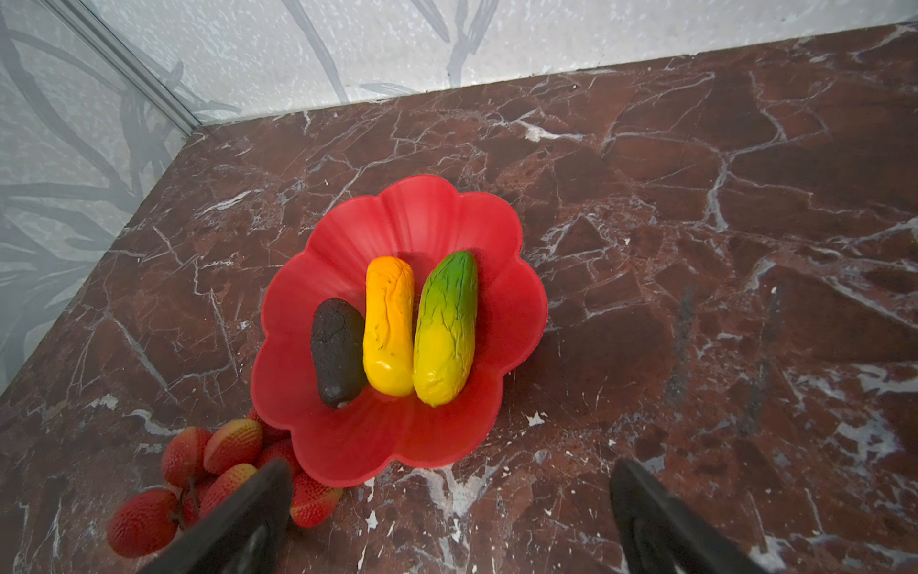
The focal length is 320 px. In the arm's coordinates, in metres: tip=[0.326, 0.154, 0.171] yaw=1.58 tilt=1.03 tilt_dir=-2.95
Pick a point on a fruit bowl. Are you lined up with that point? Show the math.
Fruit bowl: pixel (422, 222)
Where the gripper would land if lowered straight down: (512, 484)
Error right in the image ≈ -0.063 m
Error up in the image ≈ 0.220 m
Image right, in the arm's axes = (cos(yaw), sin(yaw)) = (cos(1.58), sin(1.58)) = (-0.009, 1.000)
Image up, in the arm's axes = (-sin(yaw), cos(yaw)) = (-1.000, -0.009)
Move = error right · image right + error up · image up = -0.063 · (-0.009, 1.000) + 0.220 · (-1.000, -0.009) = (-0.219, -0.065) m
Target = tip + move = (0.326, 0.154) + (-0.219, -0.065) = (0.107, 0.089) m
Length of the move = √((-0.219)² + (-0.065)²) = 0.228 m
Lined up (within 0.02 m)? 0.228 ≥ 0.02, so no
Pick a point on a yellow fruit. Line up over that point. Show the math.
Yellow fruit: pixel (387, 341)
Where the gripper would land if lowered straight down: (512, 484)
Error right in the image ≈ -0.082 m
Error up in the image ≈ 0.094 m
Image right, in the arm's axes = (cos(yaw), sin(yaw)) = (cos(1.58), sin(1.58)) = (-0.009, 1.000)
Image up, in the arm's axes = (-sin(yaw), cos(yaw)) = (-1.000, -0.009)
Move = error right · image right + error up · image up = -0.082 · (-0.009, 1.000) + 0.094 · (-1.000, -0.009) = (-0.093, -0.083) m
Target = tip + move = (0.326, 0.154) + (-0.093, -0.083) = (0.233, 0.071) m
Length of the move = √((-0.093)² + (-0.083)²) = 0.125 m
Already lined up (within 0.02 m)? 0.125 ≥ 0.02, so no
